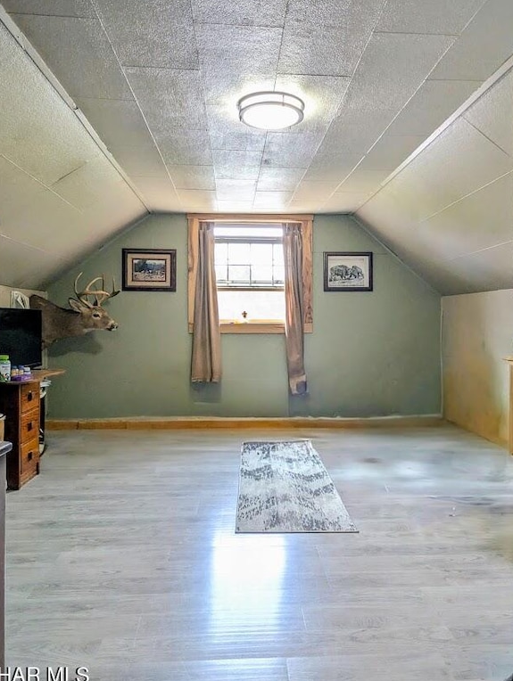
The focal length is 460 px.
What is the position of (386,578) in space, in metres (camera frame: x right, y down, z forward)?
(0.61, 1.11, 2.17)

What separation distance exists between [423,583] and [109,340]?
14.1 ft

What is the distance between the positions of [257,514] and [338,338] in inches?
121

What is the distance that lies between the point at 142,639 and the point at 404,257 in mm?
4712

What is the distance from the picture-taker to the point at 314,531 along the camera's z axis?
265cm

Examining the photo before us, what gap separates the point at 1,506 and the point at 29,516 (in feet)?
6.54

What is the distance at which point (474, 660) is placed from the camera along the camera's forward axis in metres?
1.65

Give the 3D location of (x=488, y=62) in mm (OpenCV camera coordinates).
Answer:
(1128, -1351, 2201)

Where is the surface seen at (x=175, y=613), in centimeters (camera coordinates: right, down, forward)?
(-33, 112, 193)

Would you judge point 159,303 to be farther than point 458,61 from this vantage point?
Yes

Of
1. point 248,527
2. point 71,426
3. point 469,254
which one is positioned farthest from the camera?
point 71,426

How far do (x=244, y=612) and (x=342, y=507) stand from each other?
122 cm

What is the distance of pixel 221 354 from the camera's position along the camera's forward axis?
18.2 ft

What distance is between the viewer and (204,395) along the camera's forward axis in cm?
554

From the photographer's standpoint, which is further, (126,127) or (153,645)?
(126,127)

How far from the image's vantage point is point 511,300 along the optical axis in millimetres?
4341

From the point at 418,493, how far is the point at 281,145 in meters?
2.67

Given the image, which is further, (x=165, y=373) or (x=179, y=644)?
(x=165, y=373)

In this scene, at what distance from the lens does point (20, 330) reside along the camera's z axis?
4.17 m

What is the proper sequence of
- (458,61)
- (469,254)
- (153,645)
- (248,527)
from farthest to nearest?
(469,254) → (248,527) → (458,61) → (153,645)

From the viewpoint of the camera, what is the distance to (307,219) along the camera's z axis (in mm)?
5450

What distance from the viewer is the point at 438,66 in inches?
88.8

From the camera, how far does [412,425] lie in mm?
5539
